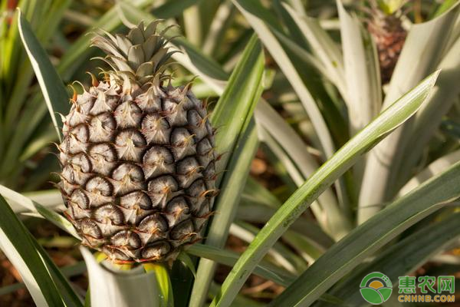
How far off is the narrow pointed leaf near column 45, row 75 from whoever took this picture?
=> 93.5 cm.
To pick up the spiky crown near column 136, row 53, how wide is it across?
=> 7.1 cm.
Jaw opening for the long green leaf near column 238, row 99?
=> 3.7 cm.
